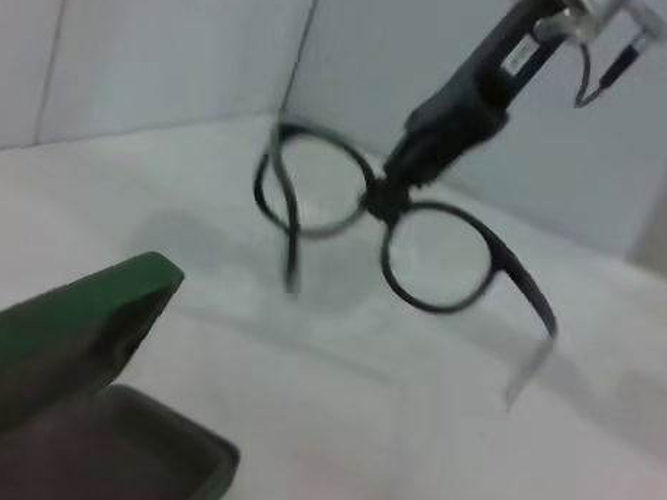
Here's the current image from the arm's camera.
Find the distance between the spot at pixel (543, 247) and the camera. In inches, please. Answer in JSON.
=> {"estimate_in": 32.3}
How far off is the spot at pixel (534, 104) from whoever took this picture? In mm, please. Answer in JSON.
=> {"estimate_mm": 860}
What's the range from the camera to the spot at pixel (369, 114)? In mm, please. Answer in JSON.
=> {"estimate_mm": 928}
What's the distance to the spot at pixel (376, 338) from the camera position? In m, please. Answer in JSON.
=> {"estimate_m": 0.527}
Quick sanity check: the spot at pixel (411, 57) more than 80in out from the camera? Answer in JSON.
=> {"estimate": false}
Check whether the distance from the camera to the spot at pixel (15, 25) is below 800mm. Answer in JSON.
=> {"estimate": true}
